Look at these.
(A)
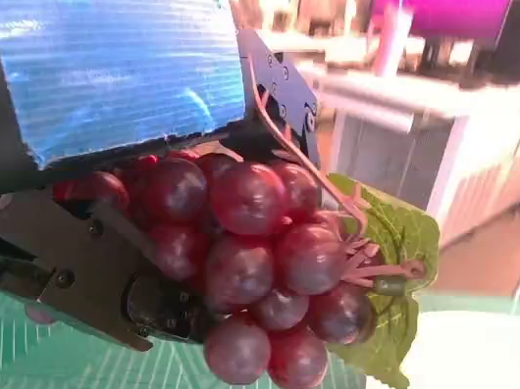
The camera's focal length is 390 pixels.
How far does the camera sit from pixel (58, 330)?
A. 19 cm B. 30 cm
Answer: B. 30 cm
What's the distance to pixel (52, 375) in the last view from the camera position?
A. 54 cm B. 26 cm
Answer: B. 26 cm
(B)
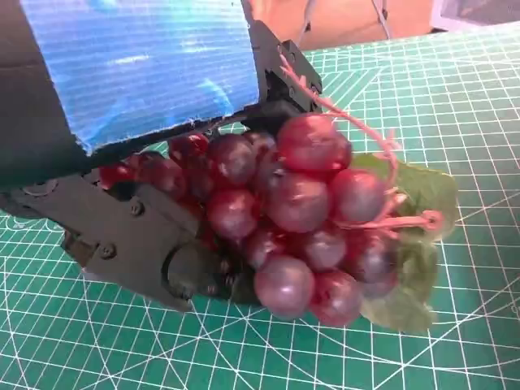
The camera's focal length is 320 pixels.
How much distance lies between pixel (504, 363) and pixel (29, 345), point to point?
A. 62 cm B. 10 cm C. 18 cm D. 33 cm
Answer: C. 18 cm
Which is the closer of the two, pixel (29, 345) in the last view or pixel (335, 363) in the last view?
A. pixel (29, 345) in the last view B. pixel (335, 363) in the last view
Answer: B. pixel (335, 363) in the last view
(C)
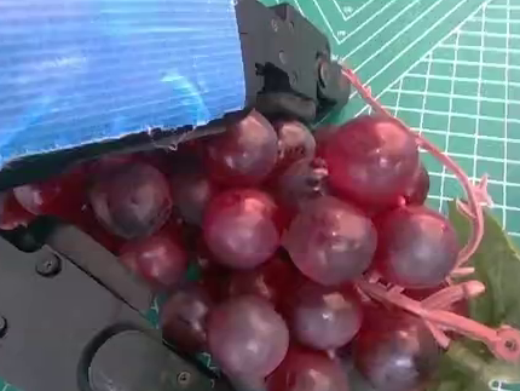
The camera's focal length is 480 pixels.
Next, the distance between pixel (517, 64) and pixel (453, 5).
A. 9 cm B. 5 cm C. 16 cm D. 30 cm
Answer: B. 5 cm
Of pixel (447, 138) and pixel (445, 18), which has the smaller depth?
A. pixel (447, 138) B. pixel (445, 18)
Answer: A. pixel (447, 138)
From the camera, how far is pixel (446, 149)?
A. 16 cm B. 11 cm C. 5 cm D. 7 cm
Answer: A. 16 cm
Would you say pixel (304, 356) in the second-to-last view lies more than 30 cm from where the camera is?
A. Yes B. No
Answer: B. No
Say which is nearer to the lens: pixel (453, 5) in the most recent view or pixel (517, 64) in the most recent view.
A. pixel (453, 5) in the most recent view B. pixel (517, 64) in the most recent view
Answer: B. pixel (517, 64) in the most recent view
